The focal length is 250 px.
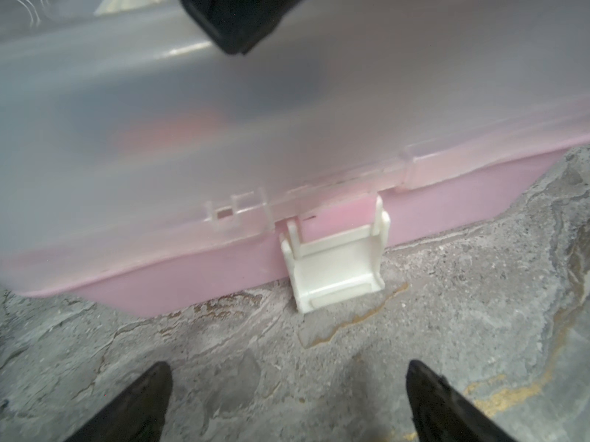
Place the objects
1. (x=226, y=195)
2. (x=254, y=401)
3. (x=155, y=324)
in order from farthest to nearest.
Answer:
1. (x=155, y=324)
2. (x=254, y=401)
3. (x=226, y=195)

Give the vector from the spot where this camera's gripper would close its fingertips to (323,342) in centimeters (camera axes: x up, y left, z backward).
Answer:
(-1.3, -1.6, -3.4)

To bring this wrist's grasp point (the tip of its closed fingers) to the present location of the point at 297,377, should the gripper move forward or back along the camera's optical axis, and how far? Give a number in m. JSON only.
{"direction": "forward", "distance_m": 0.028}

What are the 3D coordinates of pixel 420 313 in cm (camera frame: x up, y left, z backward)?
(-4.5, -6.6, -13.4)

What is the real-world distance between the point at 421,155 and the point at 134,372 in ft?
0.544

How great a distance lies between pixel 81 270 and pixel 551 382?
7.56 inches

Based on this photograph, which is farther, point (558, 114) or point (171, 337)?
point (171, 337)

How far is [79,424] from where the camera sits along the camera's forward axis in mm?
123

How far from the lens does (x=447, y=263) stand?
0.477 feet

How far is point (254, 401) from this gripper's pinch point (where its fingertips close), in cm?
4.6

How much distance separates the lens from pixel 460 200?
0.127 metres

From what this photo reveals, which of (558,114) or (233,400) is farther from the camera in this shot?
(233,400)

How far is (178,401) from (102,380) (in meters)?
0.045

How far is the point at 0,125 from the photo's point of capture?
6.7 centimetres

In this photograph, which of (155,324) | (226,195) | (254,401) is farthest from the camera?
(155,324)

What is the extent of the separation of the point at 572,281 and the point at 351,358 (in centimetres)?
12.5

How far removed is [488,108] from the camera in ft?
0.276

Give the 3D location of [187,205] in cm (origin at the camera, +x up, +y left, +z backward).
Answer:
(0.4, 3.2, -7.3)

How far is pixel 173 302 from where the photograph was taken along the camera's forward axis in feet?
0.421

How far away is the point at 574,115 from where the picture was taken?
0.086m

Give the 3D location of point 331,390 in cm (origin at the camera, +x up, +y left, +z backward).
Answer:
(-7.5, -1.7, -12.1)

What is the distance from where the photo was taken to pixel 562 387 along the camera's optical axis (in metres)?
0.115

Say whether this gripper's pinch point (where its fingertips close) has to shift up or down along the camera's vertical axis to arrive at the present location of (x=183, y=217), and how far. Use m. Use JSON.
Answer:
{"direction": "up", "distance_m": 0.047}

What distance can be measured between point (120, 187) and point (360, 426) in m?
0.131

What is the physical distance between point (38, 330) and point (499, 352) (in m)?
0.255

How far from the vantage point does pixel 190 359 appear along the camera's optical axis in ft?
0.435

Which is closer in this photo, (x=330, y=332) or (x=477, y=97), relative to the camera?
(x=477, y=97)
